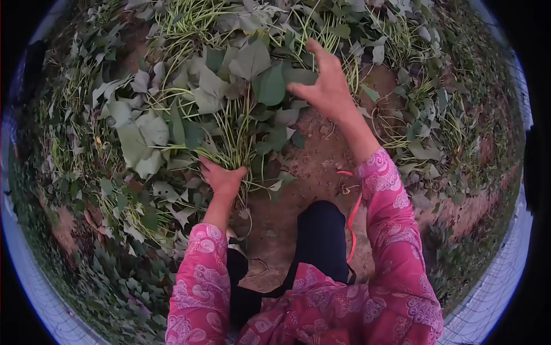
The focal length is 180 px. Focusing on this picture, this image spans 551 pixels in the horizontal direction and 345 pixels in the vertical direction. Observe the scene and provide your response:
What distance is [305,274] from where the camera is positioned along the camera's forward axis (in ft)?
1.33

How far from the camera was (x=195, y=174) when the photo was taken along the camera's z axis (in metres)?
0.48

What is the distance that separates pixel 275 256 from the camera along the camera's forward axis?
67.8cm

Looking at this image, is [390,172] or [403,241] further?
[390,172]

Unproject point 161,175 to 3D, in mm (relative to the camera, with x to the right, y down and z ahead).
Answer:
(-323, 13, 458)

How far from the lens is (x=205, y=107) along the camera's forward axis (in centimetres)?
33.5

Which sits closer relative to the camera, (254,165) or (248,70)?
(248,70)

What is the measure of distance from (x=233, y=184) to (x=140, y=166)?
0.803ft

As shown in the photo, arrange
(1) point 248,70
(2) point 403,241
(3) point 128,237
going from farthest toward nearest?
(3) point 128,237 > (1) point 248,70 > (2) point 403,241

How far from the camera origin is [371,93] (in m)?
0.35

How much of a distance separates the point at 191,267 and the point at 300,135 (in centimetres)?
42.6

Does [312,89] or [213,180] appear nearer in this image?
[312,89]

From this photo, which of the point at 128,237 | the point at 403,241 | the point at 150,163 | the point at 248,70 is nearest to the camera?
the point at 403,241

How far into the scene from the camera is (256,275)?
682 millimetres

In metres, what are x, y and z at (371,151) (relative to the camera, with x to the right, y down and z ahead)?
(0.166, -0.033, 0.249)

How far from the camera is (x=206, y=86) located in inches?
12.33

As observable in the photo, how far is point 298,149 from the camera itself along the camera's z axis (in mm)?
501

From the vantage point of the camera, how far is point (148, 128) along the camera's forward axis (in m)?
0.32

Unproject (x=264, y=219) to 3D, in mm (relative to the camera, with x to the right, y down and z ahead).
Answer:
(-16, 171, 615)

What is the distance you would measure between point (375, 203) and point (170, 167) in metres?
0.46

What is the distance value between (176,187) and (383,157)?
0.57 meters

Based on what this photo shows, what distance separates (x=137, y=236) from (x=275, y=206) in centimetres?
52.2

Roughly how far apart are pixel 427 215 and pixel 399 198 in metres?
0.72
